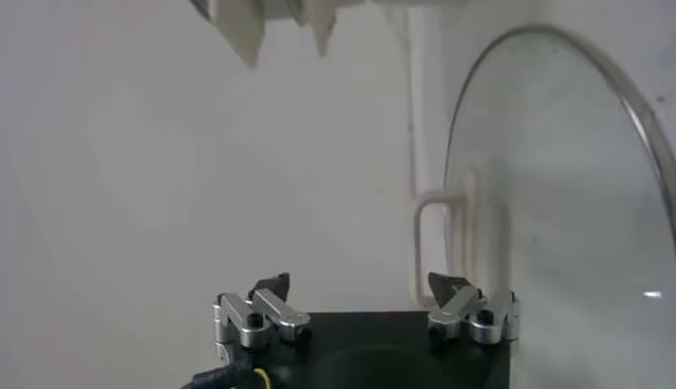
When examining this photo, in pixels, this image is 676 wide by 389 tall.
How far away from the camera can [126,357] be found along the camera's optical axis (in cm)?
62.7

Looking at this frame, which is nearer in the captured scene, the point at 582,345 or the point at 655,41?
the point at 655,41

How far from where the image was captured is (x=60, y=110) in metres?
0.598

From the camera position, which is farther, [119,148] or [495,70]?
[119,148]

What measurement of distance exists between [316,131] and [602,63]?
0.468 meters

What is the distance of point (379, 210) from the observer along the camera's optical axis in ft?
1.941

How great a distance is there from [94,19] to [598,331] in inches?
30.67

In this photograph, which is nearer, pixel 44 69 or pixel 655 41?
pixel 655 41

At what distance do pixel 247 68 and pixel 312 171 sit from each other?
0.205 meters

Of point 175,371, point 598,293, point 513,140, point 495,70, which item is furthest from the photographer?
point 175,371

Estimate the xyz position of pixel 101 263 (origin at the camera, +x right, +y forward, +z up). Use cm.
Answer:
(-43.0, 61.6, -11.8)

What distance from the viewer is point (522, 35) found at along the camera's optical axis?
21.2cm

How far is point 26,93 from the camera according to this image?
597mm

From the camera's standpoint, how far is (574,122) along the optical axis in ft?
0.558

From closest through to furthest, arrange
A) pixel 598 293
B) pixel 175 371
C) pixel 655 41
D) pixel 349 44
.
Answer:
1. pixel 655 41
2. pixel 598 293
3. pixel 349 44
4. pixel 175 371

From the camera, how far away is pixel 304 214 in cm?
59.7

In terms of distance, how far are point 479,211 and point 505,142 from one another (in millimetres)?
78

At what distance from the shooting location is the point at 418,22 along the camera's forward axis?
0.479m

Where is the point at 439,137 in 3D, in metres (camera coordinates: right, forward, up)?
(0.117, 0.411, 0.071)

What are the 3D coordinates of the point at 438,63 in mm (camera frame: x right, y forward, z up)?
(112, 396, 153)

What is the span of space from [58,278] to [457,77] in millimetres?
735

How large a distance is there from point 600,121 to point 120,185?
67.6 cm

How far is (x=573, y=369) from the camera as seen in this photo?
0.184 m
